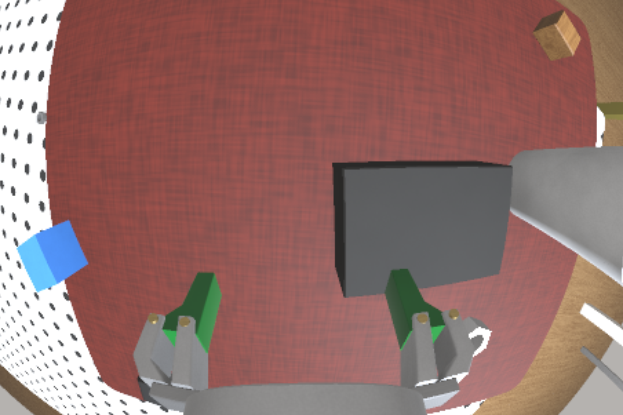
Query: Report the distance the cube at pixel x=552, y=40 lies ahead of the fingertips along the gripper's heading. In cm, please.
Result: ~8.3cm.
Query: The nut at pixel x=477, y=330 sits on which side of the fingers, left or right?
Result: Right.
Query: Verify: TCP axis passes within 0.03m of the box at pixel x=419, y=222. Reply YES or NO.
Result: NO.
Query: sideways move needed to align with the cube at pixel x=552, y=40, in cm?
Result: Right: 19.6cm.
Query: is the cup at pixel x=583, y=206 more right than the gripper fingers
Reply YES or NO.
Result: YES.
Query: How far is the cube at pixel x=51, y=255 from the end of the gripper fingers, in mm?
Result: ~181mm.
